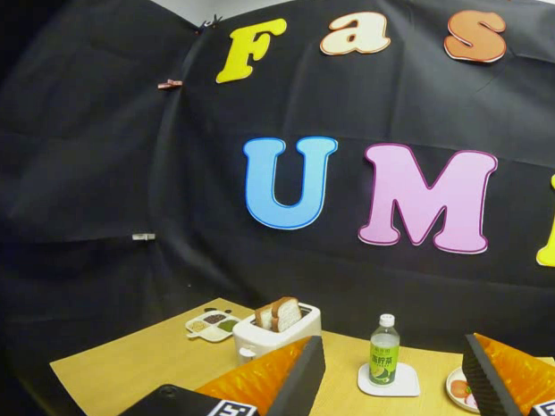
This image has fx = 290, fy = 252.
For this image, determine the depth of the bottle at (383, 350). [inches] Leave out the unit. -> 19.6
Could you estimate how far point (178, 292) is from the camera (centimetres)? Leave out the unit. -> 122.2
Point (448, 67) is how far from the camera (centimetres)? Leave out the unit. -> 63.1
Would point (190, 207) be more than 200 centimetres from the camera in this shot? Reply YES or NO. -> NO
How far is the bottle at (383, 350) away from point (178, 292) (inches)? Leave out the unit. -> 38.8
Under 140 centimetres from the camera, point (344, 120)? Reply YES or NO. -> YES
